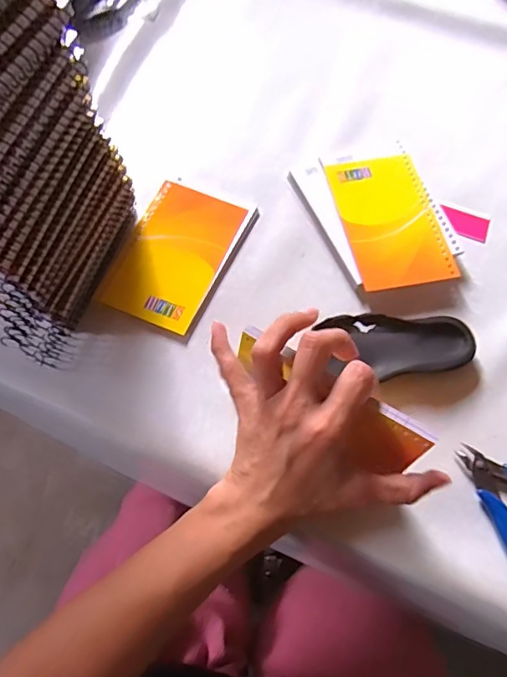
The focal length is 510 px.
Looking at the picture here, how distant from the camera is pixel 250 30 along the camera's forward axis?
20.69 inches

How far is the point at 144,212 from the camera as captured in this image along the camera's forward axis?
437mm

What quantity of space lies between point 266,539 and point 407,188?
12.35 inches

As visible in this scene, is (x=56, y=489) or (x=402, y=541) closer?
(x=402, y=541)

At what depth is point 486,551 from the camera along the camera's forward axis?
34.2cm

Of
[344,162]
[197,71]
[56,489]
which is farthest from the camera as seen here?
[56,489]

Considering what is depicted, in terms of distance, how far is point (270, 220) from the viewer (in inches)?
17.34

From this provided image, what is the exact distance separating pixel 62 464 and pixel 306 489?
92.1cm

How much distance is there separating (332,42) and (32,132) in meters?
0.386

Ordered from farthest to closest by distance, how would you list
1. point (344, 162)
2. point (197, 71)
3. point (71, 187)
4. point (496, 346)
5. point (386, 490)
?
1. point (197, 71)
2. point (344, 162)
3. point (496, 346)
4. point (71, 187)
5. point (386, 490)

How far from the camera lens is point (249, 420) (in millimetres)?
314

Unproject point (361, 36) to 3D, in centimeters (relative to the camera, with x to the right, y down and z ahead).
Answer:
(11.4, -31.8, 53.4)

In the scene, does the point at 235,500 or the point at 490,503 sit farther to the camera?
the point at 490,503

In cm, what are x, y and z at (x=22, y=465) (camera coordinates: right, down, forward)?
(-50.3, 27.7, 110.3)

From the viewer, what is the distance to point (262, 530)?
0.980 feet

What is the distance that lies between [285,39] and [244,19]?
48 millimetres

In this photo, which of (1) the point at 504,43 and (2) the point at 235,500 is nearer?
(2) the point at 235,500

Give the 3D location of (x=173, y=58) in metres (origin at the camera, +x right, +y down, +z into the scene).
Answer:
(-0.078, -0.274, 0.497)

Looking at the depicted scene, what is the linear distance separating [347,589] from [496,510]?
0.634 feet

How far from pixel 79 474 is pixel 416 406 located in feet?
2.943

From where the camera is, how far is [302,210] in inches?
17.43

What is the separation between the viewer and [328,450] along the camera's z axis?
0.286m

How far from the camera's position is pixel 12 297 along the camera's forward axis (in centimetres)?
30.8
